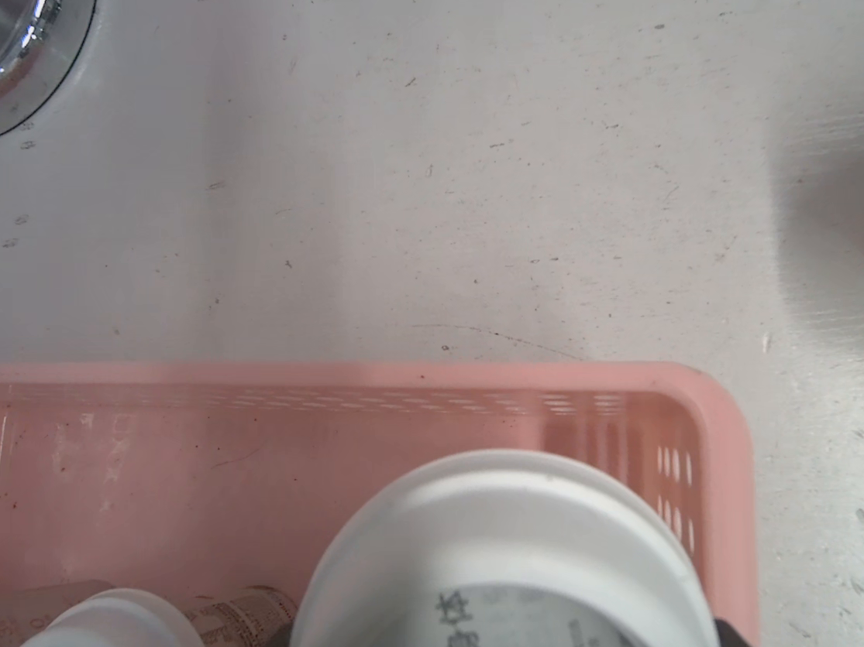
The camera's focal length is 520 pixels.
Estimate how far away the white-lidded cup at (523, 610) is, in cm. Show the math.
True size: about 6.0 cm
Edge pixels: (300, 610), (708, 610)
Size in the image = 708 - 300 = 408 px
Distance = focal length * true size / size in the image = 520 * 6.0 / 408 = 7.6 cm
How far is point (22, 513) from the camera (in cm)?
25.3
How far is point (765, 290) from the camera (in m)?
0.19
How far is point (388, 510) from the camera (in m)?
0.08
